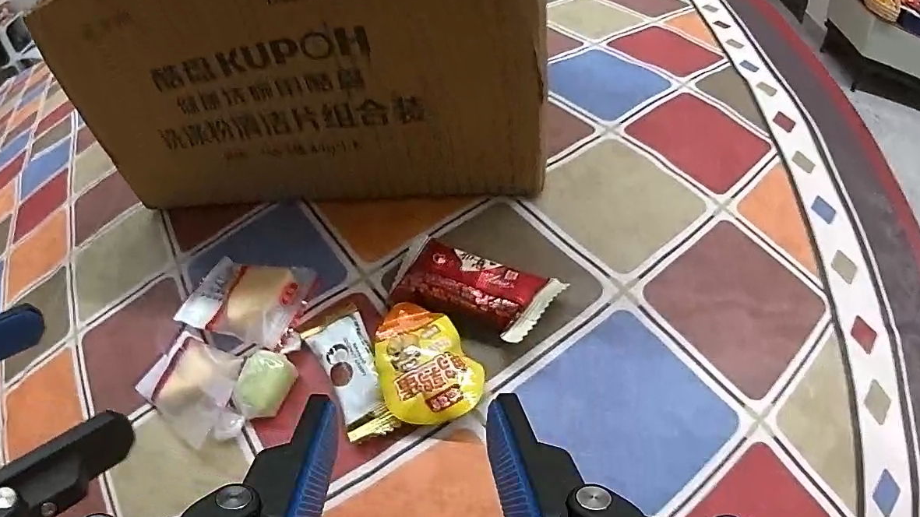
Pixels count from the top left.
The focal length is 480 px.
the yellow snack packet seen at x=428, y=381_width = 0.030 meters
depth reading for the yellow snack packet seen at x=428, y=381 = 0.156 meters
